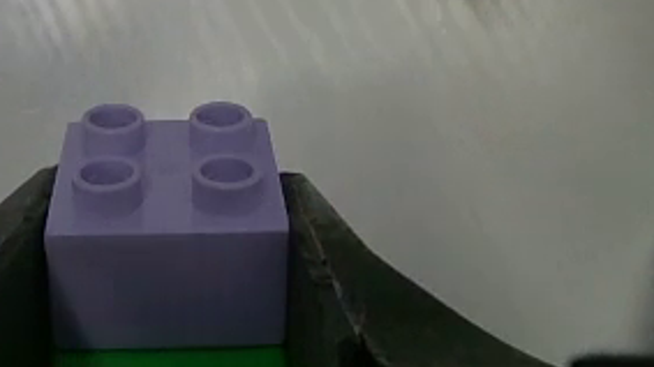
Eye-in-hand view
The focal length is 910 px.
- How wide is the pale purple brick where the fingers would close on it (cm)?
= 3.2
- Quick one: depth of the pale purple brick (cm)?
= 12.1
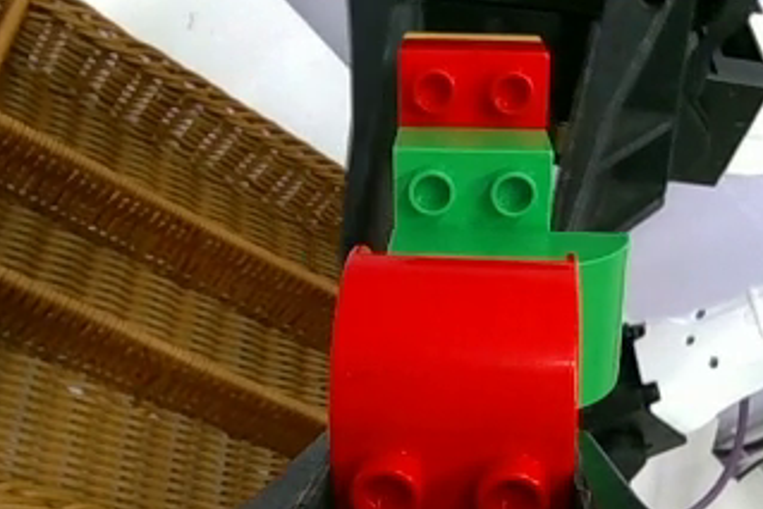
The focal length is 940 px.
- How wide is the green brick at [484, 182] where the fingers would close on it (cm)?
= 1.6
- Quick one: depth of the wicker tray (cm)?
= 43.2
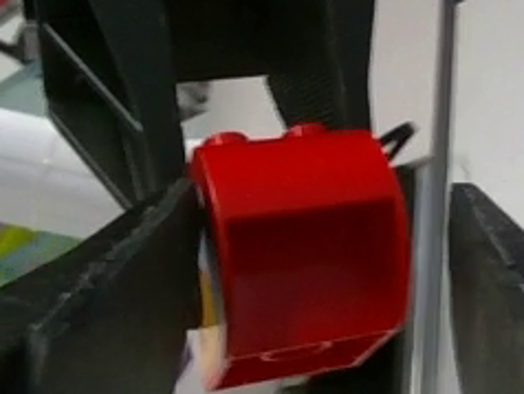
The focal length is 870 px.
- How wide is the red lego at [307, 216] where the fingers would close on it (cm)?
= 3.3
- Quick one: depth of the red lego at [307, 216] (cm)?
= 14.2
